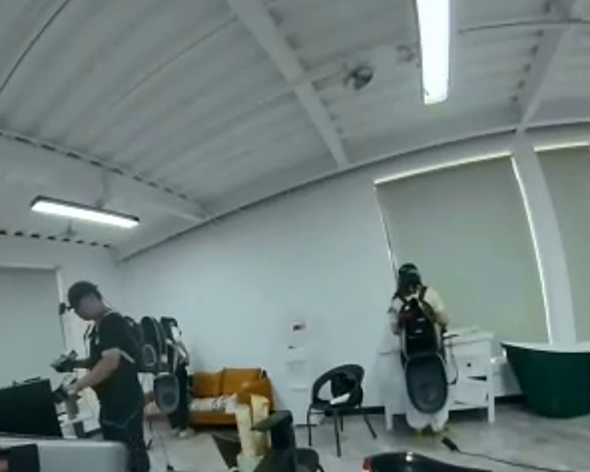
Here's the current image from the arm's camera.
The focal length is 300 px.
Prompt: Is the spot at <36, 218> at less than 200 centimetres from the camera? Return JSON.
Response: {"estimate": false}

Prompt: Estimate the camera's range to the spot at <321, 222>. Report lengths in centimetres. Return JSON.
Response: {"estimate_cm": 359.1}

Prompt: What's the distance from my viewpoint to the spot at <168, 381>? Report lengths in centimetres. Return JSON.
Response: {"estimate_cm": 283.9}

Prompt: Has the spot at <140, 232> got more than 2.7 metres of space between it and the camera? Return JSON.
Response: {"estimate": true}

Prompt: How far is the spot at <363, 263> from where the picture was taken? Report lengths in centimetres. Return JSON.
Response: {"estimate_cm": 332.9}

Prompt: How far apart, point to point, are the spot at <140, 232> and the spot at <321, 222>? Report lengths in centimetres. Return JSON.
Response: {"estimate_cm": 269.0}

